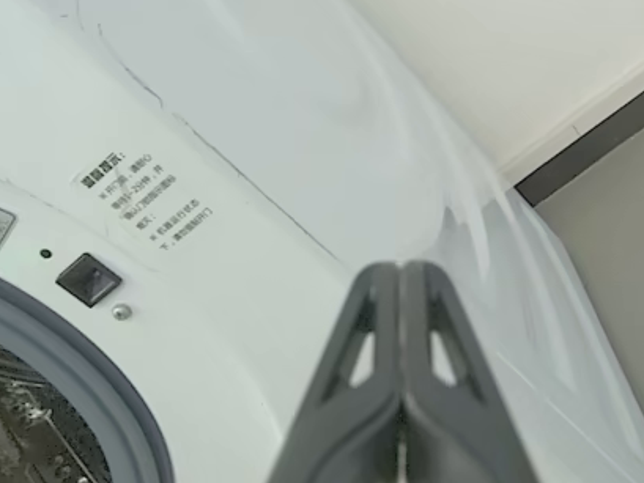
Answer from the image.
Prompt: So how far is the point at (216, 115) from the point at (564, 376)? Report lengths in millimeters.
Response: Around 336 mm.

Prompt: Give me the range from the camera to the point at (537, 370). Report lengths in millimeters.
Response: 504 mm or so.

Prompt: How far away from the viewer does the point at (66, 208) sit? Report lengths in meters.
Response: Around 0.336 m.

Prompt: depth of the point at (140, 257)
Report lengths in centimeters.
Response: About 34.9 cm.

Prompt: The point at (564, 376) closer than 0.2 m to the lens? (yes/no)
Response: no

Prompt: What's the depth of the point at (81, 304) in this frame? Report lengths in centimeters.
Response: 38.8 cm, roughly.

